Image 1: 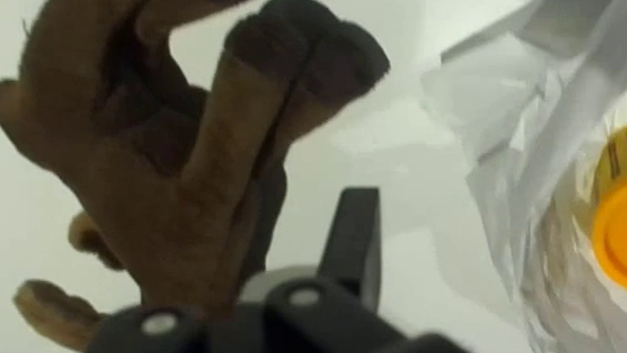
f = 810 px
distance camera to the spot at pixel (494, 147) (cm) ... 33.7
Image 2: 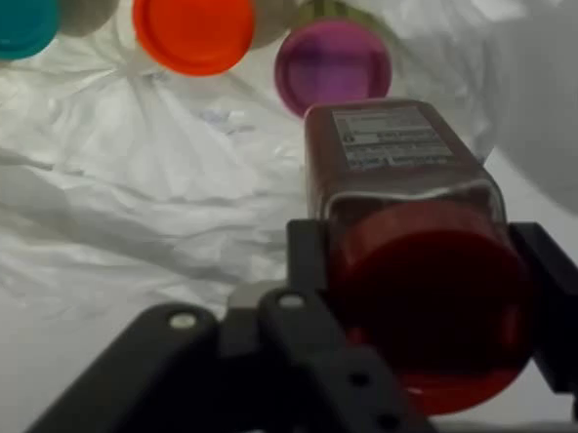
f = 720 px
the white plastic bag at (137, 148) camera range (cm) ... 39.1
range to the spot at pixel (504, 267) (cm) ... 14.2
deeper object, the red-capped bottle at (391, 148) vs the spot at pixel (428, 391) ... red-capped bottle at (391, 148)
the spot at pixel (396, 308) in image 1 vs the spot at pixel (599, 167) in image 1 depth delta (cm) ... 8.6
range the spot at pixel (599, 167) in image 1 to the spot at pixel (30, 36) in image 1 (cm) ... 22.0
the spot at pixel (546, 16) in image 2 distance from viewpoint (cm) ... 33.9
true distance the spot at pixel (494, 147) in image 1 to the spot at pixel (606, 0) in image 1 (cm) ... 7.8
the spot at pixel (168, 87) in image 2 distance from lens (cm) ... 36.2
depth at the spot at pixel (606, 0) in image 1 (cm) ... 29.5
